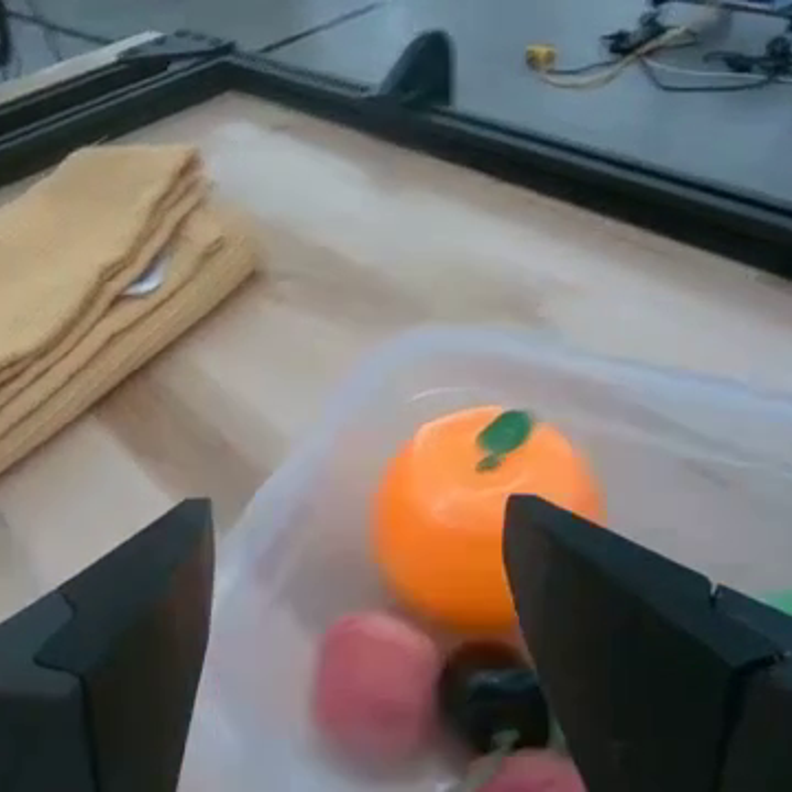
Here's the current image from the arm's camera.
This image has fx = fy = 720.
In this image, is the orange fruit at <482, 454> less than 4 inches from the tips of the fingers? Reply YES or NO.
YES
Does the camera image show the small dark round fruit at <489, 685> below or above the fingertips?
below
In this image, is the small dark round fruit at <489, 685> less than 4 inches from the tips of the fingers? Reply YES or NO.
YES
